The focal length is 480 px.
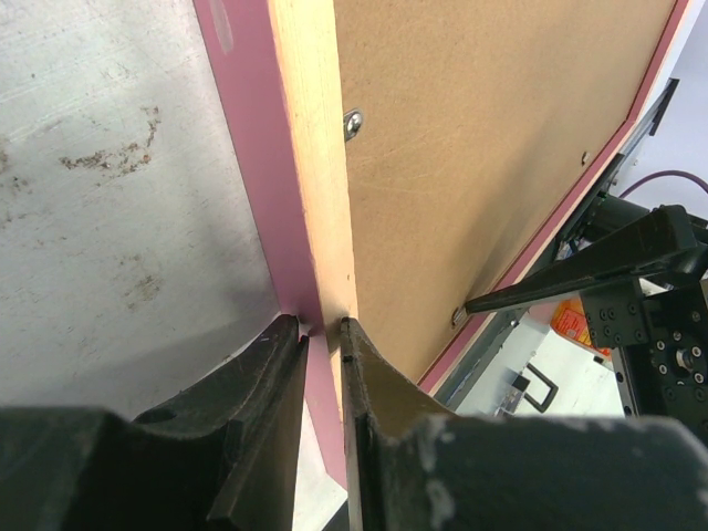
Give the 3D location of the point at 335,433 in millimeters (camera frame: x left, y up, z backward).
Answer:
(8, -71, -202)

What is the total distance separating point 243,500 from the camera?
0.064 meters

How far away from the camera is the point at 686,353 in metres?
0.256

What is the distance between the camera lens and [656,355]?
10.65 inches

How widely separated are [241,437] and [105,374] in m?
0.060

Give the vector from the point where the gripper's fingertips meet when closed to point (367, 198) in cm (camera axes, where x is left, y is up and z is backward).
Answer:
(-1.6, 4.0, -0.6)

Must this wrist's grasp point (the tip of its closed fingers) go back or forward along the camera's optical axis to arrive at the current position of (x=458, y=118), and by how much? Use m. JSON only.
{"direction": "forward", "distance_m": 0.033}

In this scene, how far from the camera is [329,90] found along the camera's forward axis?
93mm

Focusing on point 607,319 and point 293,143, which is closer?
point 293,143

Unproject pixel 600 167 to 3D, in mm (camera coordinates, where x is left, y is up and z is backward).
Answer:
(-224, 89, -444)

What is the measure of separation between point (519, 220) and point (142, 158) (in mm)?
279

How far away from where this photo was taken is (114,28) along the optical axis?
0.246 ft

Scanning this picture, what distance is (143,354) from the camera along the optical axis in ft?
0.372

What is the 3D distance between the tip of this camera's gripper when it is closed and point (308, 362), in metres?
0.022

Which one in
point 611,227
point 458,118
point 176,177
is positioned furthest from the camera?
point 611,227

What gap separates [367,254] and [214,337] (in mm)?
64

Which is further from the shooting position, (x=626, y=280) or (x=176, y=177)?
(x=626, y=280)

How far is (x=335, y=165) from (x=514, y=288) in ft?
0.678

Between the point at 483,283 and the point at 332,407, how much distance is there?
0.582 feet

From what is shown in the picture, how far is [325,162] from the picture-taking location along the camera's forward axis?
0.336ft

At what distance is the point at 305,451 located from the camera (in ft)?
0.756

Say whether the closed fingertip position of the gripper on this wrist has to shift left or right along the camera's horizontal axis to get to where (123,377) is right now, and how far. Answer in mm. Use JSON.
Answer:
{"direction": "left", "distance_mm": 44}

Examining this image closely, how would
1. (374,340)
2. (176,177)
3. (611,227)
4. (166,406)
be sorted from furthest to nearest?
(611,227) → (374,340) → (176,177) → (166,406)

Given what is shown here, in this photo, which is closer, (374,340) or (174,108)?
(174,108)

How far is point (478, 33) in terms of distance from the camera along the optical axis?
165mm

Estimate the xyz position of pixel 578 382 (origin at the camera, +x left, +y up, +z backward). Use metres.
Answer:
(-1.069, -0.558, -2.311)
